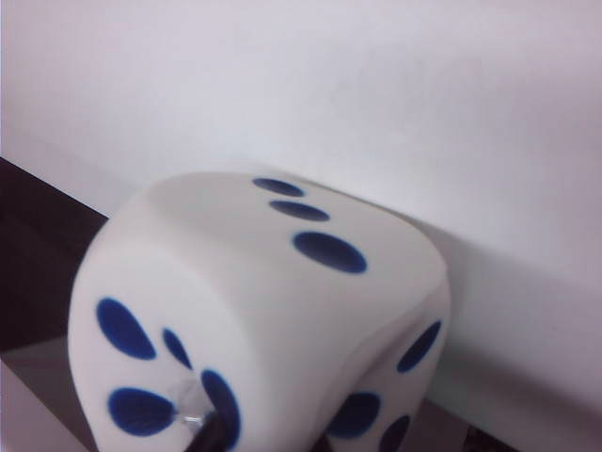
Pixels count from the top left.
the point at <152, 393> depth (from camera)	9.0 centimetres
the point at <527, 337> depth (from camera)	12.2 centimetres
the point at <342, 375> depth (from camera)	7.9 centimetres
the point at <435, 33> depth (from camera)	12.2 centimetres
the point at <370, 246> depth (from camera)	11.0 centimetres
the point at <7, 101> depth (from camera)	26.3 centimetres
